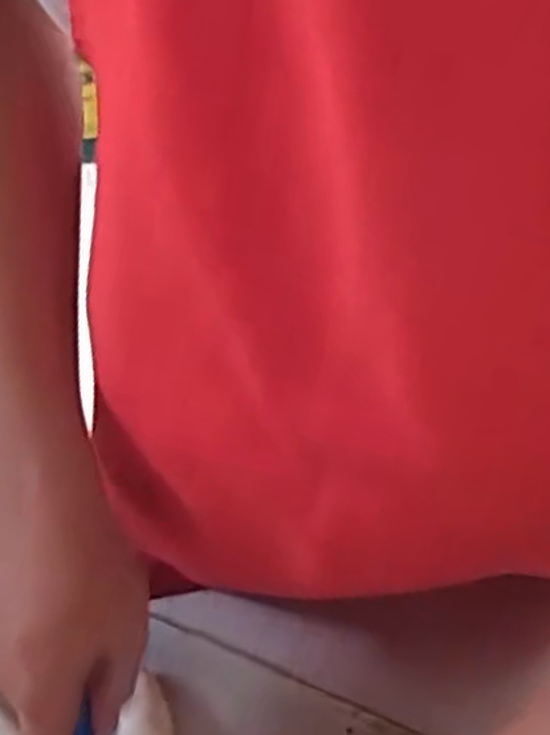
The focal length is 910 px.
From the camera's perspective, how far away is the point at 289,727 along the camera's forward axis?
1.764 ft

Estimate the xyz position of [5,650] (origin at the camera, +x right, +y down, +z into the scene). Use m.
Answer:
(-0.123, 0.130, 0.406)

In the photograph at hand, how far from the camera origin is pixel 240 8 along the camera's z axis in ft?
0.72

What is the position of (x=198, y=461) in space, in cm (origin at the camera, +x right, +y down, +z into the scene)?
(-3.3, 4.1, 39.2)

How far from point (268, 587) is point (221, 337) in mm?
187

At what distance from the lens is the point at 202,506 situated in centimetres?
41.7

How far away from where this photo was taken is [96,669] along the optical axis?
41.5cm

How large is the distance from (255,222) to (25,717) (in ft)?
0.85

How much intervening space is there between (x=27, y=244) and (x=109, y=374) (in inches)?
3.12

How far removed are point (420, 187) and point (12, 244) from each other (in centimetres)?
28.1

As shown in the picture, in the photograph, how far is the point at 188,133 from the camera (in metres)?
0.26

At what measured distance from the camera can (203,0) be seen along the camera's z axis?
0.743 feet

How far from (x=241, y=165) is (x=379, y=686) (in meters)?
0.45

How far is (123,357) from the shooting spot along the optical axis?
0.38 metres

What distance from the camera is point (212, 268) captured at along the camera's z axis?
29.4 centimetres

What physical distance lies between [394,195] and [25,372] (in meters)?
0.27

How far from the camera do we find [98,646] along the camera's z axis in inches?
16.02

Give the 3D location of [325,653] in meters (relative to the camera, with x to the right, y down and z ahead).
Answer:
(0.035, 0.201, 0.617)
